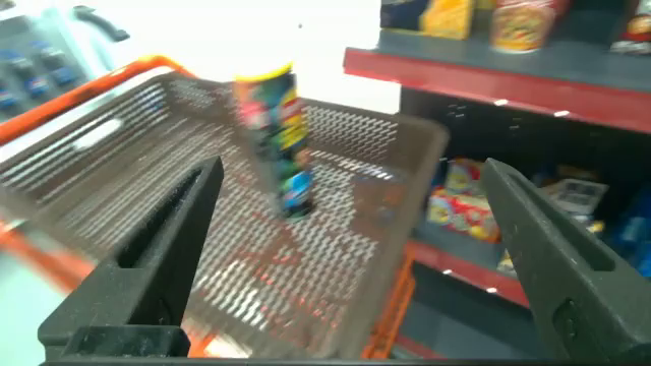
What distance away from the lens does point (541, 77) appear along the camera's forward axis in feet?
1.38

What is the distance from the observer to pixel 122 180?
1.889 feet

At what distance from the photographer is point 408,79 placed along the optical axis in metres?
0.52

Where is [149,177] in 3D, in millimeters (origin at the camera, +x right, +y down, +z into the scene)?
(-307, -15, 578)

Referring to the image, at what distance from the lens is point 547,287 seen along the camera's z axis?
3.52 inches

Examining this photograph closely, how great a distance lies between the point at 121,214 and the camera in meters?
0.53

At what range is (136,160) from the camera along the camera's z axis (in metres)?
0.60

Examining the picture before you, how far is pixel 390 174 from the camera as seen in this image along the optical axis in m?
0.52

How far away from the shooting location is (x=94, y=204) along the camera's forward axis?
54.3cm

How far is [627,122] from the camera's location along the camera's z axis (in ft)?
1.29

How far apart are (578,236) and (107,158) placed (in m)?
0.70

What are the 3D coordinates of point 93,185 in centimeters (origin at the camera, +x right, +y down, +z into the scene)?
(-40.1, -0.1, 57.1)

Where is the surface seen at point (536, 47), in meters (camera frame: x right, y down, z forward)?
(0.296, -0.194, 0.463)
